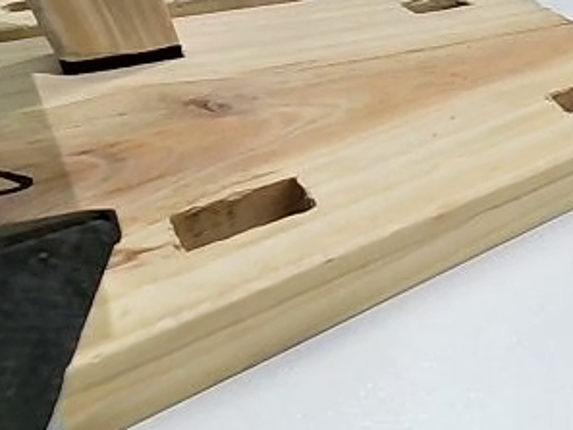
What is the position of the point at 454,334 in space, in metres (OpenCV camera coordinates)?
(0.045, 0.032, 0.152)

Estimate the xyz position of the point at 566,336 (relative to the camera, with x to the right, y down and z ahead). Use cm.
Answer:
(7.6, 3.4, 15.1)

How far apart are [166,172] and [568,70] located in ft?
0.497

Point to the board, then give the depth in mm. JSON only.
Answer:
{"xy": [367, 122], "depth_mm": 179}

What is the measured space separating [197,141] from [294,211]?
0.034 metres

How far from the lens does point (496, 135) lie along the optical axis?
0.175 meters

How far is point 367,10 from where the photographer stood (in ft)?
0.781

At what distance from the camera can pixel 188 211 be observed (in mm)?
151

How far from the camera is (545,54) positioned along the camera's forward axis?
0.707ft

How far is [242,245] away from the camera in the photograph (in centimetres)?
14.2

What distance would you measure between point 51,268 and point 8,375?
0.014m

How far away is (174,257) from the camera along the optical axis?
0.458 ft

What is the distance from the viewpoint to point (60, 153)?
0.576 ft

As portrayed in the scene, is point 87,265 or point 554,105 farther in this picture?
point 554,105

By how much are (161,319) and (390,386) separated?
0.184ft

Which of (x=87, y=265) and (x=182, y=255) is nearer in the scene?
(x=87, y=265)

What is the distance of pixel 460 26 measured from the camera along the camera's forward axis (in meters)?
0.232

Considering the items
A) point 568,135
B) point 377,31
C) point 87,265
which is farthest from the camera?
point 377,31
